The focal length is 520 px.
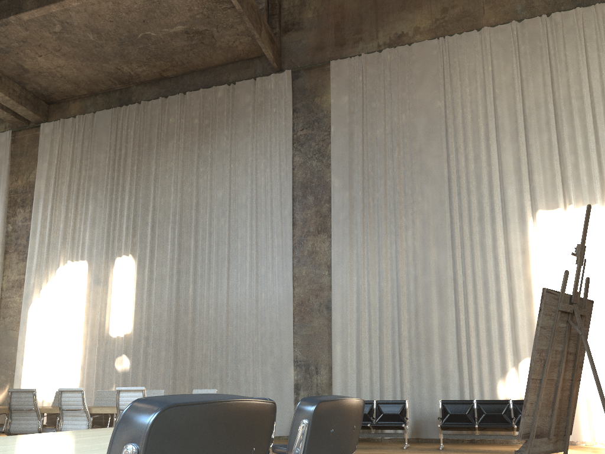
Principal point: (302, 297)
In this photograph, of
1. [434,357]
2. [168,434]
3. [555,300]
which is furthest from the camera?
[434,357]

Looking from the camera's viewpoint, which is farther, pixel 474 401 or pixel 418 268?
pixel 418 268

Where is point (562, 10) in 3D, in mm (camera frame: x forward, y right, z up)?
(10763, 5395, 5932)

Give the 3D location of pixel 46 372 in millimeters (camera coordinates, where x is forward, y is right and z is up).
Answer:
(13230, -6526, -1907)

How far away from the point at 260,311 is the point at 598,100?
8079mm

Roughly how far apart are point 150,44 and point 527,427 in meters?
12.8

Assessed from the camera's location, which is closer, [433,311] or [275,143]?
[433,311]

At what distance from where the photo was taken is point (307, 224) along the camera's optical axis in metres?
11.9

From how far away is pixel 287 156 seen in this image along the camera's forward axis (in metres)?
12.2

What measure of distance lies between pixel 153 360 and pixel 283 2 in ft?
31.3

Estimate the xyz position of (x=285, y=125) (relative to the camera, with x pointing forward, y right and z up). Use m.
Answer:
(12.35, -0.41, 4.09)

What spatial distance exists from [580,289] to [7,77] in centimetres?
1547

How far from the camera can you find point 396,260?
10920 mm

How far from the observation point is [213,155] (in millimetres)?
12877

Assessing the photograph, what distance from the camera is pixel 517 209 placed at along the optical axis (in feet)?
33.9

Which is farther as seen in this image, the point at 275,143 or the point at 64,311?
the point at 64,311

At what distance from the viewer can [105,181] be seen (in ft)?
45.3

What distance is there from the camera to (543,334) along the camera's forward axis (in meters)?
3.22

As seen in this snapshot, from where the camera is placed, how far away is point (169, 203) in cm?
1304

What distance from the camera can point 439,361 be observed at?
10.3 meters

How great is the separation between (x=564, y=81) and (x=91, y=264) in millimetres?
11714

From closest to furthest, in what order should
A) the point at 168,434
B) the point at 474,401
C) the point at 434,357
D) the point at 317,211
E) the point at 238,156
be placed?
the point at 168,434 → the point at 474,401 → the point at 434,357 → the point at 317,211 → the point at 238,156

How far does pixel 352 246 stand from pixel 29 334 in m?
8.86
